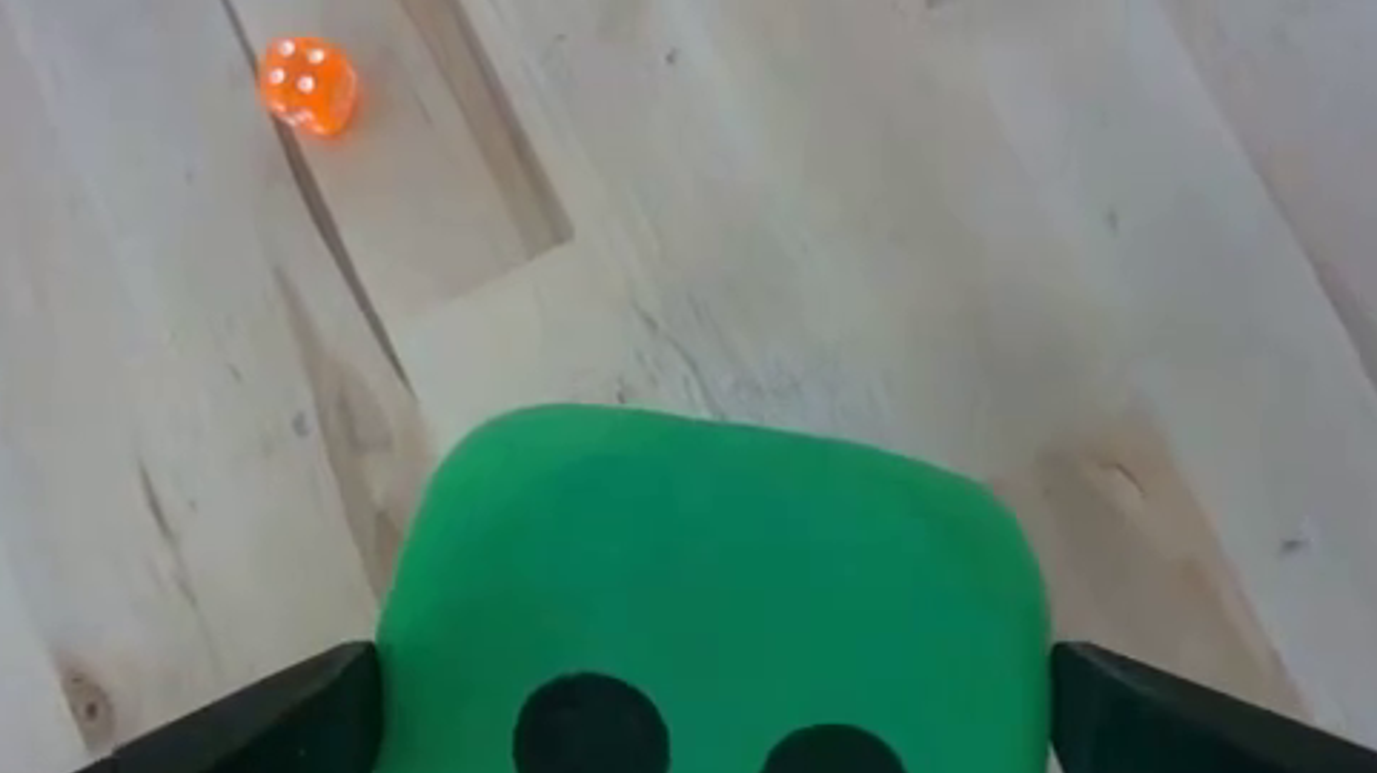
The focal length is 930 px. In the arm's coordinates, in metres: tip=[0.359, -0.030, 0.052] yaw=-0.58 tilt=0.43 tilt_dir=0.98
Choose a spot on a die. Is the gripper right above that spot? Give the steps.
Die: at (714, 711)
Where the gripper would land: (720, 676)
Gap right in the picture ~ -0.001 m
Gap up in the picture ~ -0.003 m
Picture right, in the arm's axes = (cos(yaw), sin(yaw)) = (cos(-0.58), sin(-0.58)) = (0.836, -0.548)
Picture up, in the arm's axes = (-sin(yaw), cos(yaw)) = (0.548, 0.836)
Move = gap right * picture right + gap up * picture up = -0.001 * (0.836, -0.548) + (-0.003) * (0.548, 0.836) = (-0.002, -0.002) m
Goal = tip + move = (0.359, -0.030) + (-0.002, -0.002) = (0.357, -0.032) m
Distance to move = sqrt((-0.002)**2 + (-0.002)**2) = 0.003 m
Lined up (within 0.02 m)? 0.003 < 0.02, so yes
